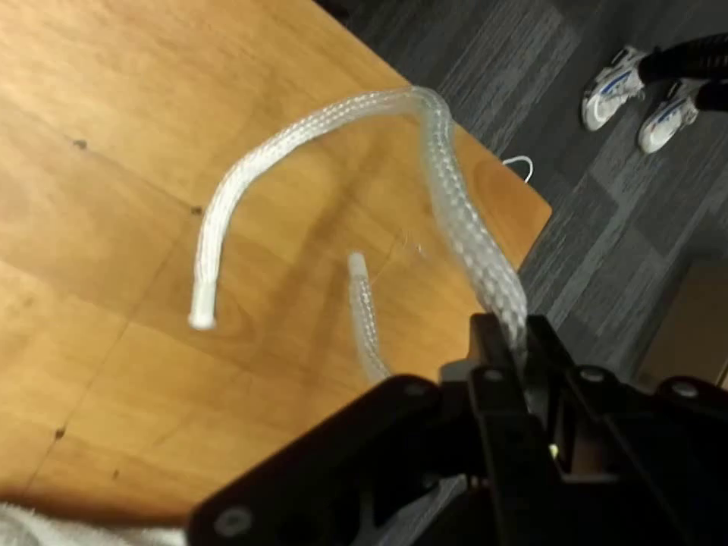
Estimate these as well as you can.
The surface at column 343, row 41 and the surface at column 400, row 272: which of them is farther from the lens? Reply in plain English.
=> The surface at column 400, row 272 is further.
